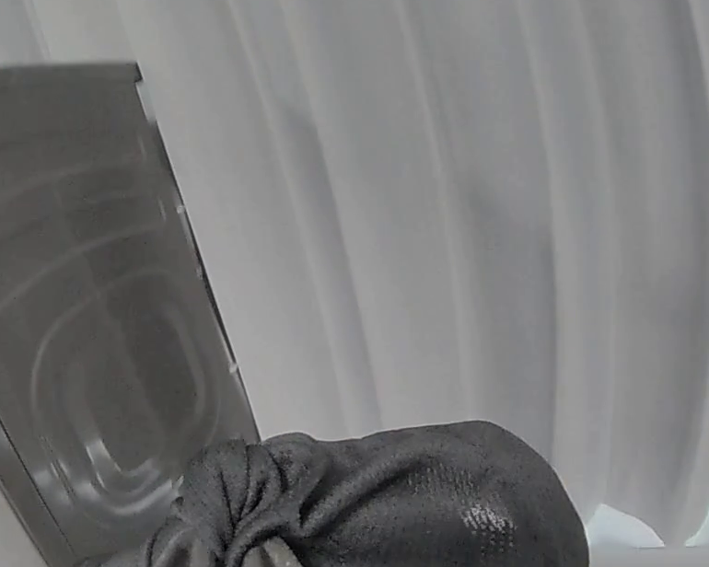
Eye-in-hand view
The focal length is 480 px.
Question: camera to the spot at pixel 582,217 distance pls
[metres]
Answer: roughly 0.520 m

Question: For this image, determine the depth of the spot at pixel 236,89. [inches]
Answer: roughly 23.7 in

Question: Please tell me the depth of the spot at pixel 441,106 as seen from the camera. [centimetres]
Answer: roughly 54.9 cm

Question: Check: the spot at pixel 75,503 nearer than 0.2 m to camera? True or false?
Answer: false

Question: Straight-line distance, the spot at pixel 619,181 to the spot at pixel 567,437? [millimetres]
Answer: roughly 318 mm

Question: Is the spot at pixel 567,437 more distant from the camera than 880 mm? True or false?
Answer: false

